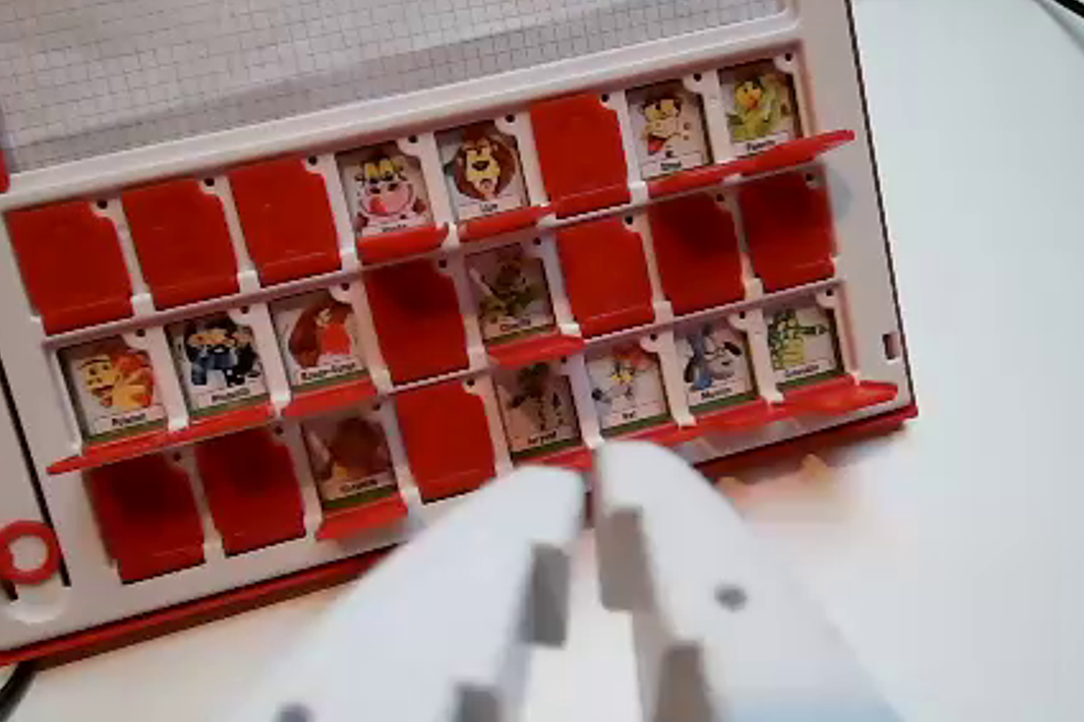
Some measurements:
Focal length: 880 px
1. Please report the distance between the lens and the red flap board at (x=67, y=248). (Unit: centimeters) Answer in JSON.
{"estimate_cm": 25.8}
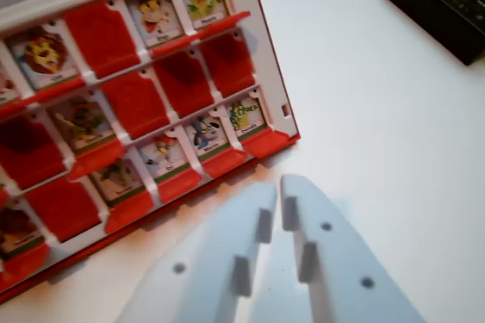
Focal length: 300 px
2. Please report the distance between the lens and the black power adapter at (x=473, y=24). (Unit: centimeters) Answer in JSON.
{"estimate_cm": 25.0}
